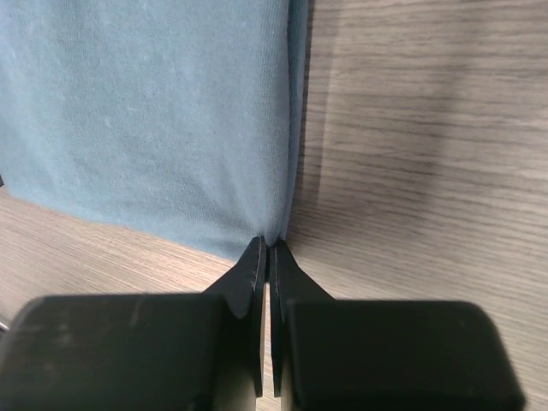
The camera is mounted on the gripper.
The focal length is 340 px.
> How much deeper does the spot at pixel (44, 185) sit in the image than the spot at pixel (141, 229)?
3.1 cm.
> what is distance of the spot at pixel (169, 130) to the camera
15.0 cm.
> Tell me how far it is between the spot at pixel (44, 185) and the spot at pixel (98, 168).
7.0 cm.
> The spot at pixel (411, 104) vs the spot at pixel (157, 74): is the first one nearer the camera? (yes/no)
Yes.
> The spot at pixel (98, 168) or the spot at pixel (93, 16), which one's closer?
The spot at pixel (93, 16).
